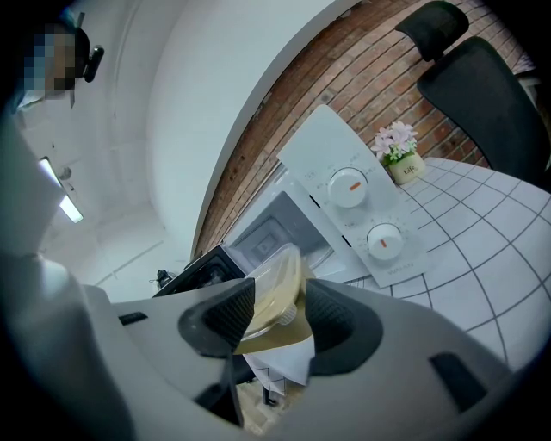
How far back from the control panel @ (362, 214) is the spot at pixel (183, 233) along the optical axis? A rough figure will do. Roughly 155 cm.
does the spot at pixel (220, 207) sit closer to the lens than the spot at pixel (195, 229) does Yes.
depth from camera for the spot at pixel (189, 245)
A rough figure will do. Roughly 180 cm.
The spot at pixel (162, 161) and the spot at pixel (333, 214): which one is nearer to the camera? The spot at pixel (333, 214).
